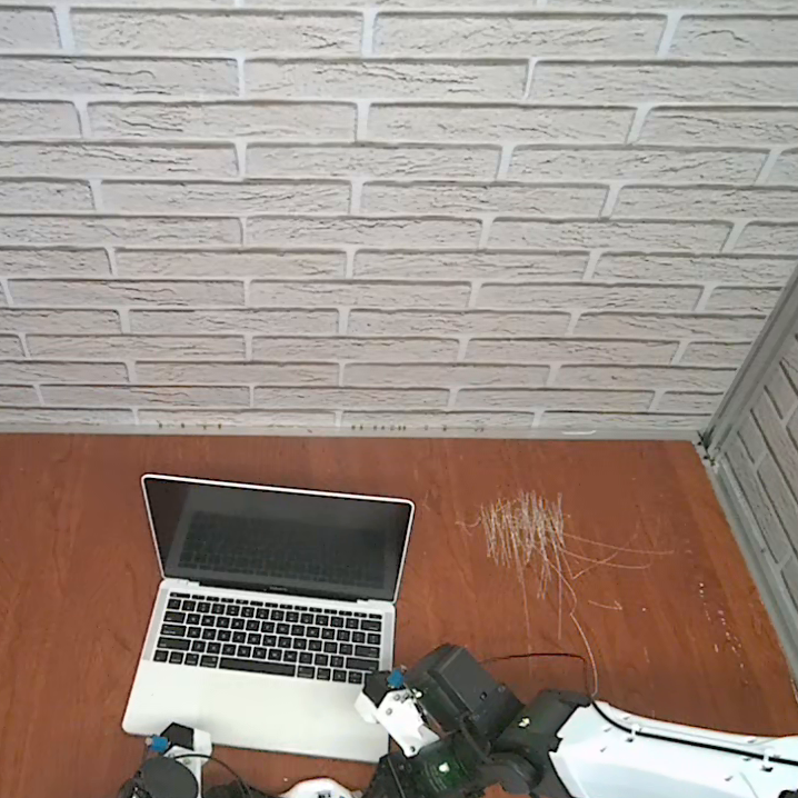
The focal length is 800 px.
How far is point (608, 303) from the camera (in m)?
1.09
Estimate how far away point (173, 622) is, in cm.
100.8
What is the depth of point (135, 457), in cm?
120.8
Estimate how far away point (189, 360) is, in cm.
117.2
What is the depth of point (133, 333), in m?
1.14
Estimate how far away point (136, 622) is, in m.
1.03
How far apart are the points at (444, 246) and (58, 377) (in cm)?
58.3
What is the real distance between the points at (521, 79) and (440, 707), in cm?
67.2
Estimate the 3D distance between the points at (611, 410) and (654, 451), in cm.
8.8
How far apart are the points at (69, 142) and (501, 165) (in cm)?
50.3
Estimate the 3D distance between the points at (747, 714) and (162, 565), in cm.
73.1
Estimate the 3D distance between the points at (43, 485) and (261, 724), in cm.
49.3
